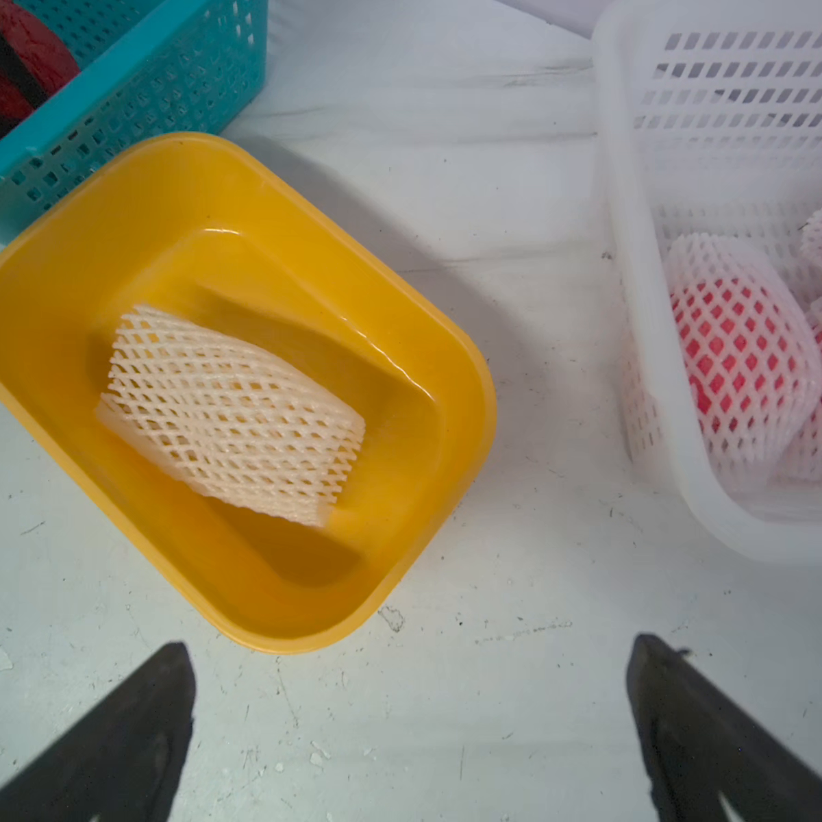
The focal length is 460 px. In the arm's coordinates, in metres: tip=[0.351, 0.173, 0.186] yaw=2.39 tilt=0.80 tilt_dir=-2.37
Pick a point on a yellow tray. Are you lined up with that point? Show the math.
Yellow tray: at (183, 232)
Spot straight below the gripper: (393, 606)
Offset right in the picture ≈ -0.139 m
Offset up in the picture ≈ 0.206 m
Picture right, in the arm's axes = (cos(yaw), sin(yaw)) = (cos(2.39), sin(2.39)) = (-0.731, 0.683)
Picture up, in the arm's axes = (-sin(yaw), cos(yaw)) = (-0.683, -0.731)
Move = offset right × picture right + offset up × picture up = -0.139 × (-0.731, 0.683) + 0.206 × (-0.683, -0.731) = (-0.039, -0.246) m
Goal = tip + move = (0.351, 0.173) + (-0.039, -0.246) = (0.312, -0.073) m
Distance to move = √((-0.039)² + (-0.246)²) = 0.249 m
Lined up (within 0.02 m)? 0.249 ≥ 0.02, so no
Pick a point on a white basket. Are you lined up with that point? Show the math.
White basket: at (772, 107)
Spot straight below the gripper: (393, 606)
Offset right in the picture ≈ 0.226 m
Offset up in the picture ≈ 0.270 m
Picture right, in the arm's axes = (cos(yaw), sin(yaw)) = (cos(2.39), sin(2.39)) = (-0.731, 0.683)
Picture up, in the arm's axes = (-sin(yaw), cos(yaw)) = (-0.683, -0.731)
Move = offset right × picture right + offset up × picture up = 0.226 × (-0.731, 0.683) + 0.270 × (-0.683, -0.731) = (-0.350, -0.043) m
Goal = tip + move = (0.351, 0.173) + (-0.350, -0.043) = (0.001, 0.130) m
Distance to move = √((-0.350)² + (-0.043)²) = 0.353 m
Lined up (within 0.02 m)? 0.353 ≥ 0.02, so no
